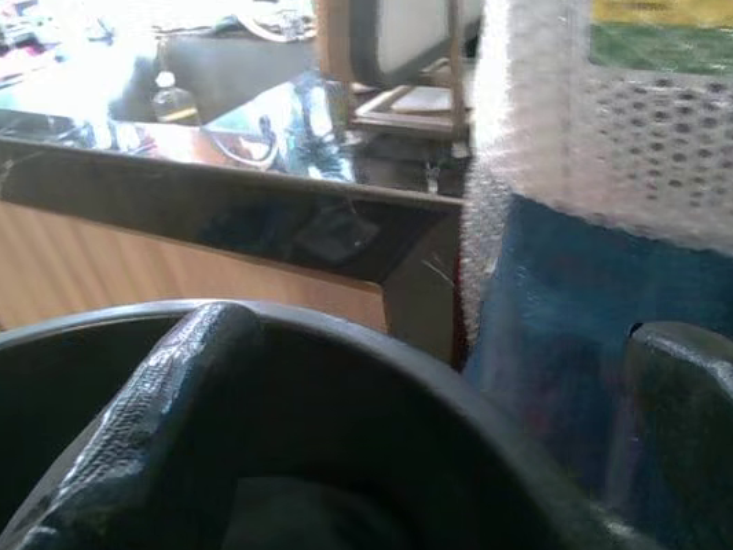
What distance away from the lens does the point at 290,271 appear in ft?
1.738

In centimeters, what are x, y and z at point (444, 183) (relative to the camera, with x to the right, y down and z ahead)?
(5.9, -6.8, 41.4)

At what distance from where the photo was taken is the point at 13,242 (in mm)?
834

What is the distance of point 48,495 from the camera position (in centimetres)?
5.8

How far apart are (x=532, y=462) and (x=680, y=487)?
36mm

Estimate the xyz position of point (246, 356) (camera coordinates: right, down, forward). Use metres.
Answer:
(-0.019, 0.013, 0.090)

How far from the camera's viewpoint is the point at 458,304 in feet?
1.434

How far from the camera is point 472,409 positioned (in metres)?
0.128

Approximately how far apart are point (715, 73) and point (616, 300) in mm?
107

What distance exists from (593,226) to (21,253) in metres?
0.861

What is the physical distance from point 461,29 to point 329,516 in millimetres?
391

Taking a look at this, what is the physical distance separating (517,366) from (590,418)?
4.8 centimetres

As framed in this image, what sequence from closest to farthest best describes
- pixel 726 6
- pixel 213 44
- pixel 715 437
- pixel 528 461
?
pixel 715 437, pixel 528 461, pixel 726 6, pixel 213 44

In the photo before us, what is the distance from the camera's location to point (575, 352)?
0.270m

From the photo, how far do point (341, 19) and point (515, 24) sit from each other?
0.678 ft

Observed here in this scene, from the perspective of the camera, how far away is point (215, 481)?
75 millimetres

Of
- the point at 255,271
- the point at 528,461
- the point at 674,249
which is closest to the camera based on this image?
the point at 528,461

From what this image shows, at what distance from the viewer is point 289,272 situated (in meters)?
0.532

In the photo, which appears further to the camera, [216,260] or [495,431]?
[216,260]

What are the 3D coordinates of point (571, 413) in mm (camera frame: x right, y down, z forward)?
(108, 73, 286)

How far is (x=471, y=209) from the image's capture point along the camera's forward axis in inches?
13.06

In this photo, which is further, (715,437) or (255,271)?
(255,271)

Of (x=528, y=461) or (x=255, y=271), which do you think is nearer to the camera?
(x=528, y=461)
